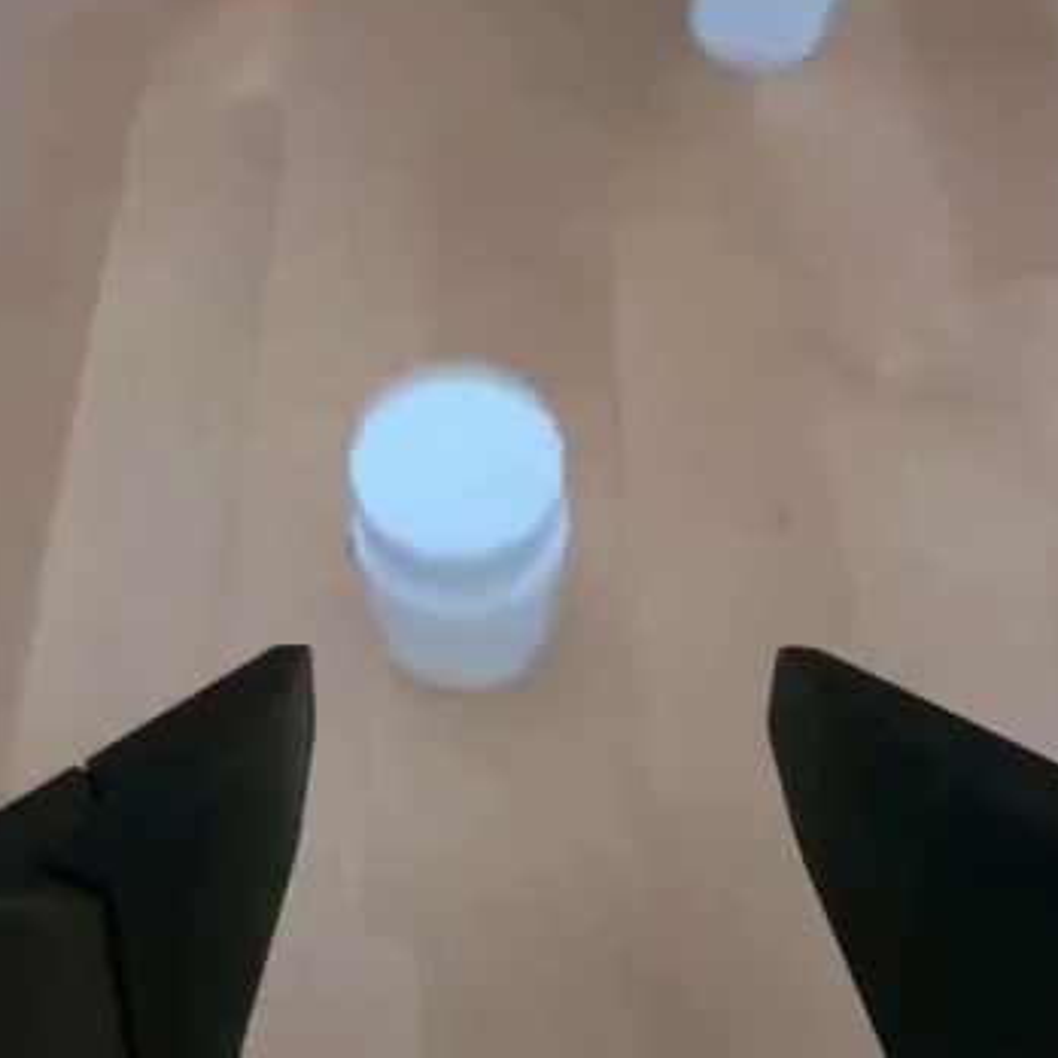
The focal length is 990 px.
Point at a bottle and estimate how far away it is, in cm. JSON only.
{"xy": [734, 13], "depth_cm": 28.3}
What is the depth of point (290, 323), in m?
0.276
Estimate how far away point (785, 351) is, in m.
0.266
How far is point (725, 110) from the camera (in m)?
0.297
